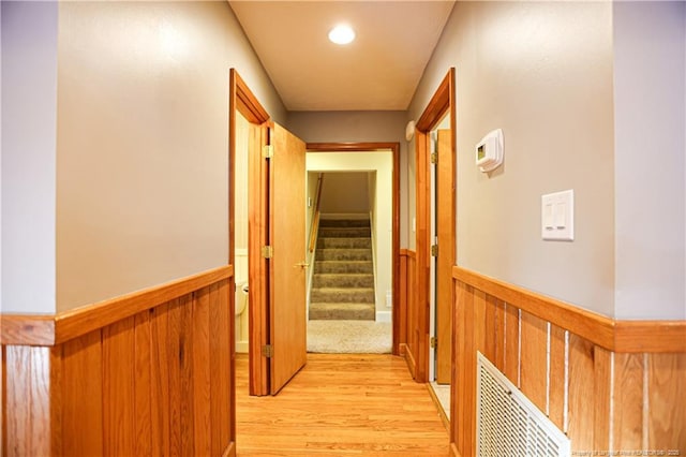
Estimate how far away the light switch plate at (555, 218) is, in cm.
87.3
